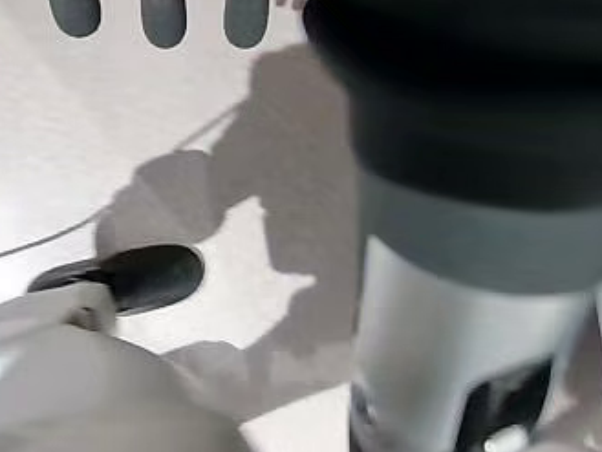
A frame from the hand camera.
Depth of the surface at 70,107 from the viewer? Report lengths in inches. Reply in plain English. Roughly 24.5 in from the viewpoint.
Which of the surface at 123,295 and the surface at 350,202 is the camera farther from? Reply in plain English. The surface at 350,202, by depth.
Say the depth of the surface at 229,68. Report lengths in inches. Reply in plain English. Close to 27.0 in.
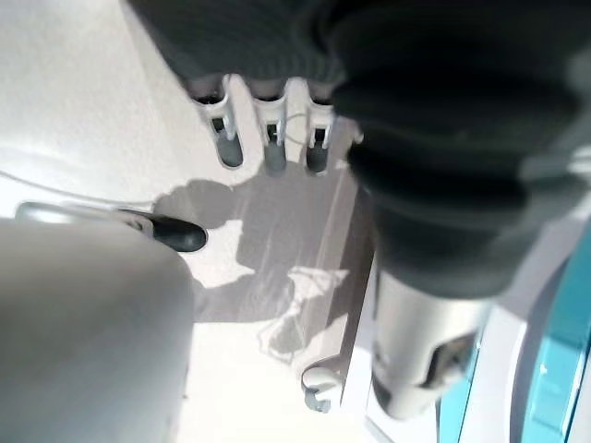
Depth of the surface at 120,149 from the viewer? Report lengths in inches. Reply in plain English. Roughly 23.7 in from the viewpoint.
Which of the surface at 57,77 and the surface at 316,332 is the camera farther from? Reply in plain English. The surface at 316,332, by depth.
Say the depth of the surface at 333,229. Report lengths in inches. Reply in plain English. Close to 31.2 in.
